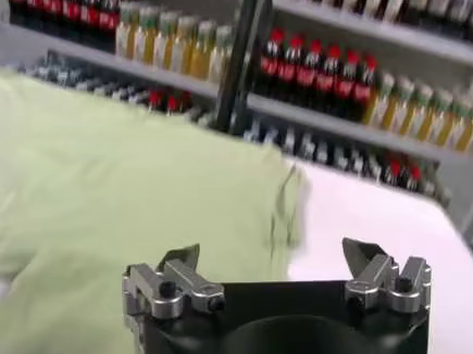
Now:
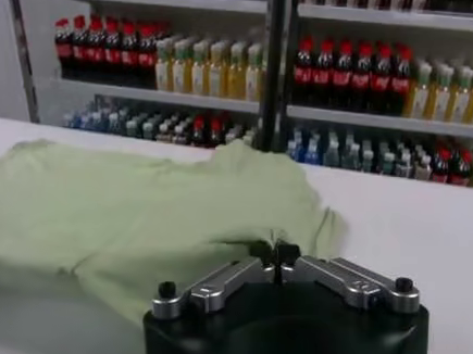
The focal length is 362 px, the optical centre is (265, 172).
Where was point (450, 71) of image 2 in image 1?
[411, 88]
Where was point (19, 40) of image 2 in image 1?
out of view
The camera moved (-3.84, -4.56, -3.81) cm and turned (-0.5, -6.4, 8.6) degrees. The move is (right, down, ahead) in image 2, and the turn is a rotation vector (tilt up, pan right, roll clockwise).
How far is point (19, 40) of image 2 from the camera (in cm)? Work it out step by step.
Same point in image 1: out of view, so can't triangulate
Estimated depth ~ 134.3 cm
